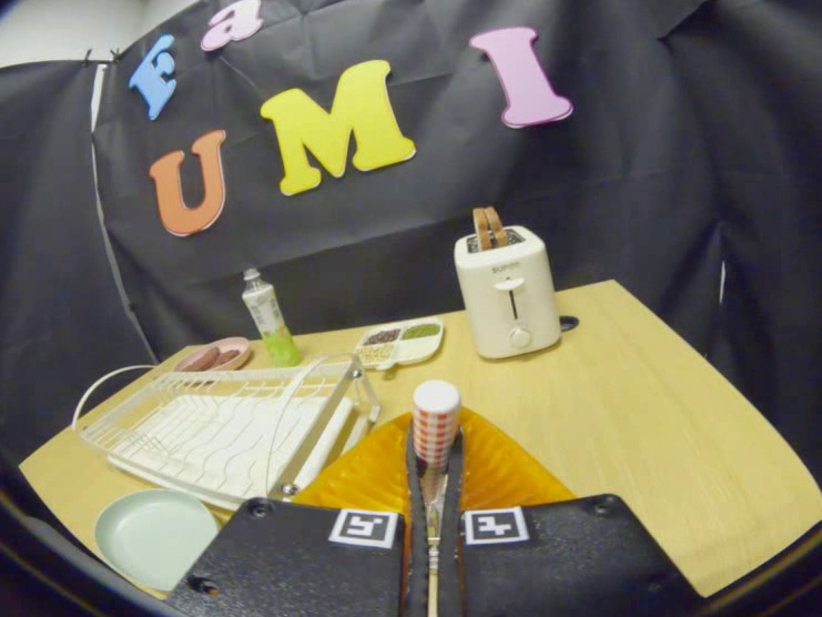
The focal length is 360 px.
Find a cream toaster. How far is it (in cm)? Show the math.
Location: (507, 281)
Opposite edges: (464, 301), (552, 282)
Apparent size = √((552 − 464)² + (301 − 282)²) = 90 px
True size ≈ 12.3 cm
Depth = focal length × true size ÷ apparent size = 360 × 12.3 ÷ 90 = 49.2 cm
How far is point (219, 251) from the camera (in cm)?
87.6
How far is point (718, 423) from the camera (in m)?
0.230
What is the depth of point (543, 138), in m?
0.705
